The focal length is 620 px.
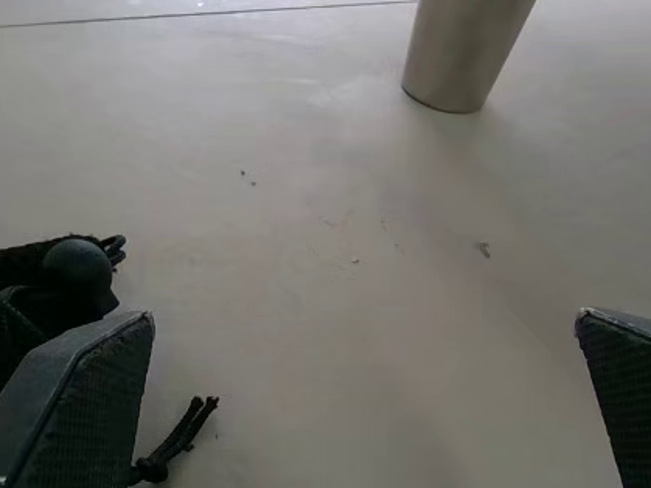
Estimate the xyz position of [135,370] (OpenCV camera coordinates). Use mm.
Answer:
(-29, 20, 93)

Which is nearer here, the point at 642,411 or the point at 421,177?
the point at 642,411

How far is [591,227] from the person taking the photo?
0.250m

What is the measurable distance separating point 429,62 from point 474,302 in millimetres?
138

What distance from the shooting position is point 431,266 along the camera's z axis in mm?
213

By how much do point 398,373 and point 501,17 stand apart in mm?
175

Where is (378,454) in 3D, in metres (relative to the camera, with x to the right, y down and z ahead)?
(0.013, 0.054, 0.152)

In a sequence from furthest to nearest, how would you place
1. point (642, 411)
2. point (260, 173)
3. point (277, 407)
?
point (260, 173)
point (277, 407)
point (642, 411)

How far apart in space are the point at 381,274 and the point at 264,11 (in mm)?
204

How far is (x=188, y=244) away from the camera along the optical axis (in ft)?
0.646

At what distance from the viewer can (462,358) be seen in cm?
18.3

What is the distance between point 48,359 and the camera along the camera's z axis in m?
0.075

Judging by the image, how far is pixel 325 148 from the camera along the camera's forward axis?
0.843 feet

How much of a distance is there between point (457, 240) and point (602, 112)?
0.156 meters

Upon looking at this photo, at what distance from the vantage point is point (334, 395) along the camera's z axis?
0.537 feet

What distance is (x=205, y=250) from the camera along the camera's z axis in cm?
19.7

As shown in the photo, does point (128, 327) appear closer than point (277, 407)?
Yes

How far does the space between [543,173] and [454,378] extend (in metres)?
0.136

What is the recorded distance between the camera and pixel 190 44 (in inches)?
11.90

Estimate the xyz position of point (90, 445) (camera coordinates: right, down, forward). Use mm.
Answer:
(-29, 25, 72)

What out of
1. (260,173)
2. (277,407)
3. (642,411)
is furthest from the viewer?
(260,173)

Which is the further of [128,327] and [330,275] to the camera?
[330,275]
